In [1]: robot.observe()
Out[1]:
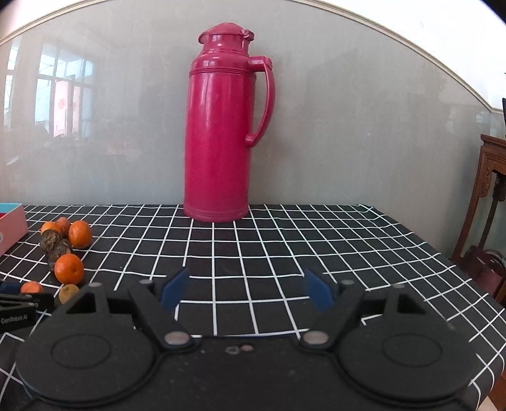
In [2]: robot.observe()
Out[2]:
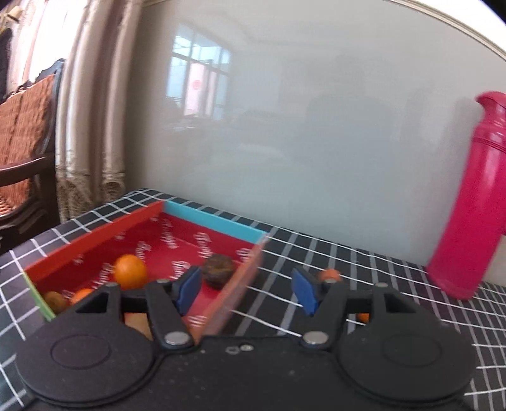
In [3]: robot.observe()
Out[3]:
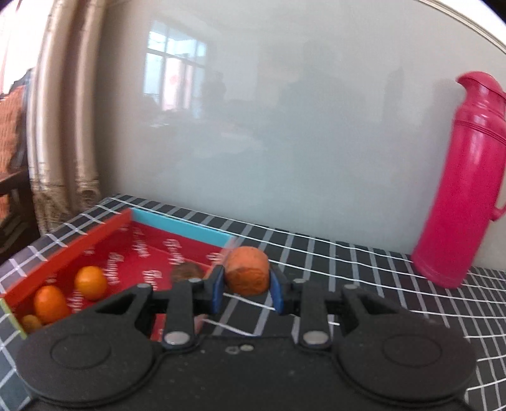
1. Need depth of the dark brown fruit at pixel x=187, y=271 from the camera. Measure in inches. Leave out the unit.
10.3
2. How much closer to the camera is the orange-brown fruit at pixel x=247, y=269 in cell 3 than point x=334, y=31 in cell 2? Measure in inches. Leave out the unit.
8.2
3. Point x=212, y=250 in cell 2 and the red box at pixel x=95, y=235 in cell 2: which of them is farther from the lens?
point x=212, y=250 in cell 2
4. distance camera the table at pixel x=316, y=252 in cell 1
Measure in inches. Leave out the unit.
14.0
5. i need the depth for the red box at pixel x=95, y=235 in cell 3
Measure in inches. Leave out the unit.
10.2
